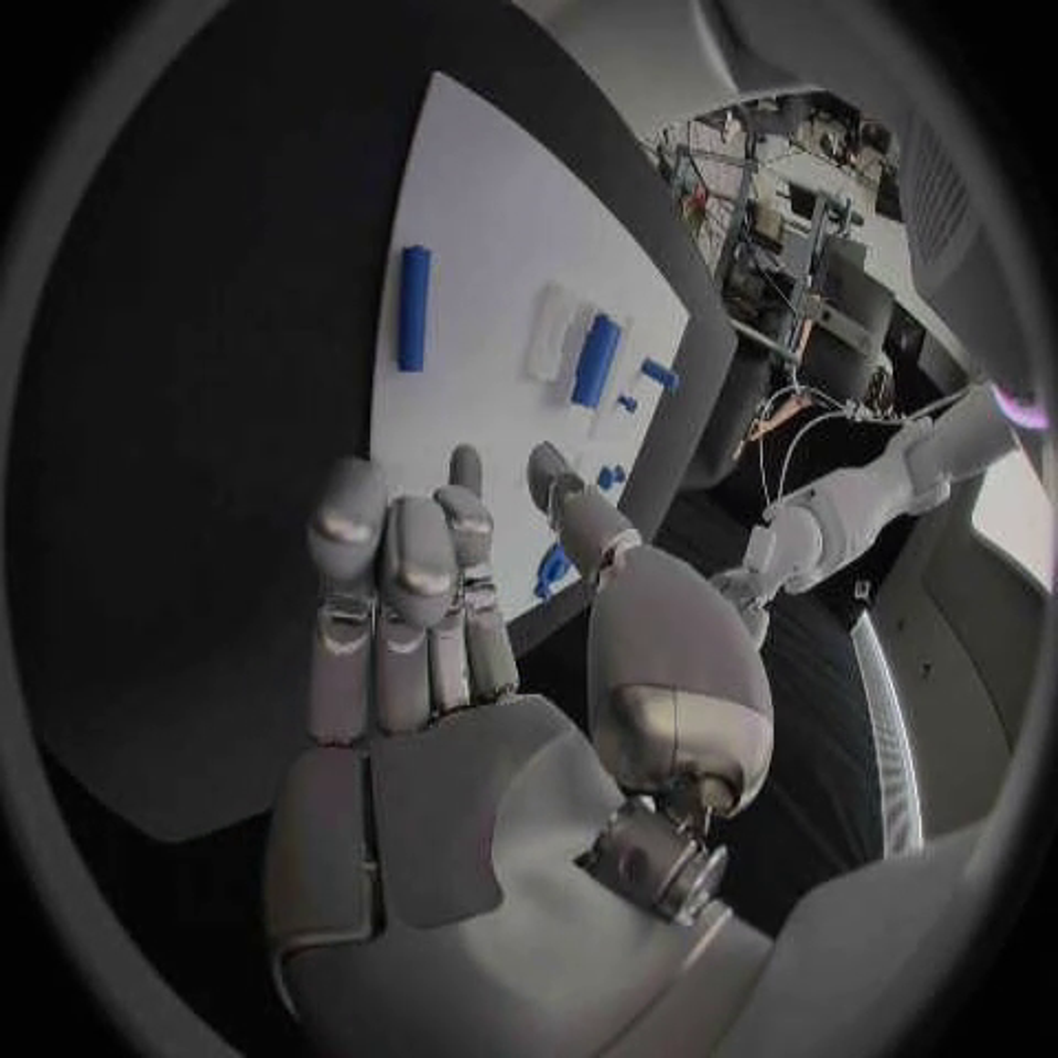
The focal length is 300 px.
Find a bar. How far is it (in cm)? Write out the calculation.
Pixel: (415, 309)
Endpoints: (409, 371), (417, 246)
Size in pixels = √((417 − 409)² + (371 − 246)²) = 125 px
Real size ≈ 5.0 cm
Distance = focal length × real size ÷ size in pixels = 300 × 5.0 ÷ 125 = 12.0 cm
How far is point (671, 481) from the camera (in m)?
0.676
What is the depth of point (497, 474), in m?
0.239
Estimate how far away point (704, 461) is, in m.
1.349
